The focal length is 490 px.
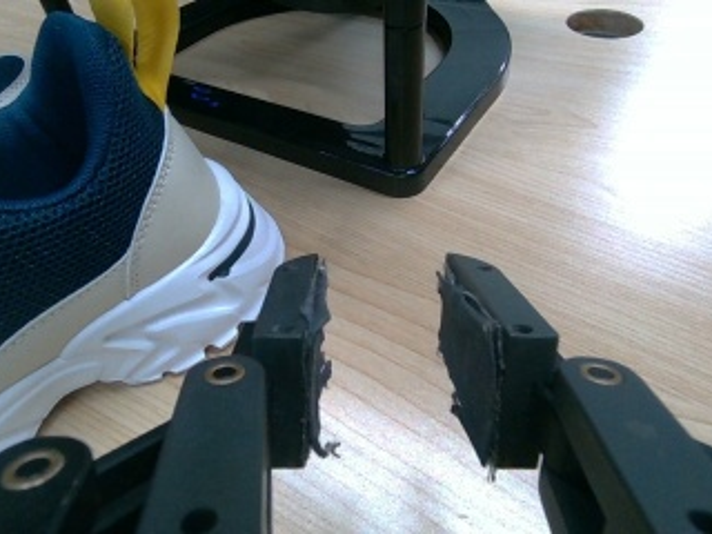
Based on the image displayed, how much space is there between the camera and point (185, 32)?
356mm

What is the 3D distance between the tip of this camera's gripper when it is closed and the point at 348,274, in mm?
87

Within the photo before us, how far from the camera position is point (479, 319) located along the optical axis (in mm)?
80

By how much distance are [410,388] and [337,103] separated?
190 millimetres

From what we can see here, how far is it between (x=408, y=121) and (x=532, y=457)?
0.16 m

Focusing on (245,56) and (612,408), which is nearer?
(612,408)

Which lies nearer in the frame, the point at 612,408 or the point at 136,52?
the point at 612,408

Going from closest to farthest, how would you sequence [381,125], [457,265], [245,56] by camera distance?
[457,265] → [381,125] → [245,56]

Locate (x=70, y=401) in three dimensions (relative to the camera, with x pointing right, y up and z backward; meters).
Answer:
(-0.101, -0.047, -0.166)

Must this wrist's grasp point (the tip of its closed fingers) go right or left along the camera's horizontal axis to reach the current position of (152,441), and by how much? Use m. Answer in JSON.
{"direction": "left", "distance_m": 0.033}

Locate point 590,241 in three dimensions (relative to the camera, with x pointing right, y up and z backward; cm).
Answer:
(9.8, 1.1, -20.4)

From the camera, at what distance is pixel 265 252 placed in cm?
18.1

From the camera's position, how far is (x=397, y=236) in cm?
21.2

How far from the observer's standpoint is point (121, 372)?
0.528 feet

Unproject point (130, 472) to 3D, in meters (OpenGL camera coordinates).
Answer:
(-0.029, -0.027, -0.061)

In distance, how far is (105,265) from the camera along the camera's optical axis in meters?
0.14

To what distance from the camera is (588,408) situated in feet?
0.20

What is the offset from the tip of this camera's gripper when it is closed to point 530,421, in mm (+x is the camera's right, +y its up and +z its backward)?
(22, -18, 36)

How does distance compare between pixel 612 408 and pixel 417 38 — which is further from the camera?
pixel 417 38

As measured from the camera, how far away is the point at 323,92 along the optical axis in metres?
0.30

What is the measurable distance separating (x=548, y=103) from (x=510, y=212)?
0.10 meters

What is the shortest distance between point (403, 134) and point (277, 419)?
16.1cm

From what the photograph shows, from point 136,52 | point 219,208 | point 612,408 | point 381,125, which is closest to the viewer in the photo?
point 612,408

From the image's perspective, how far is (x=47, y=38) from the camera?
13.6 cm

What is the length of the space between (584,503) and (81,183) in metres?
0.13

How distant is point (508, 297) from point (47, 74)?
145 mm

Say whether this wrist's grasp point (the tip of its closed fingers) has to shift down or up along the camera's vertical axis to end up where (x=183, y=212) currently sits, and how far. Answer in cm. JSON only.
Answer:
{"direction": "up", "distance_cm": 2.4}
